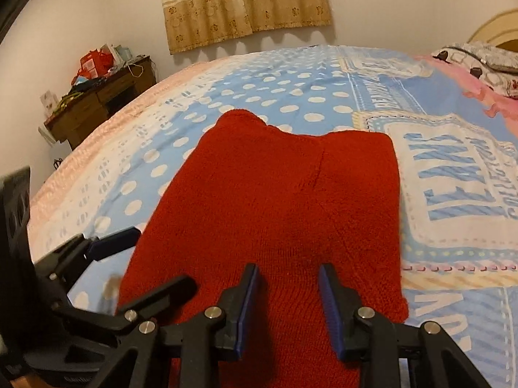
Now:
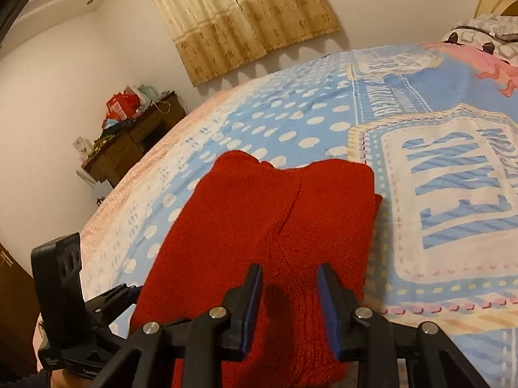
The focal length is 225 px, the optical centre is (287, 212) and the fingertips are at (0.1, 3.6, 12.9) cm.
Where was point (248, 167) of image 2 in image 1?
[259, 127]
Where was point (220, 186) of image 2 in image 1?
[228, 142]
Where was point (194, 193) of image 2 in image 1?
[196, 146]
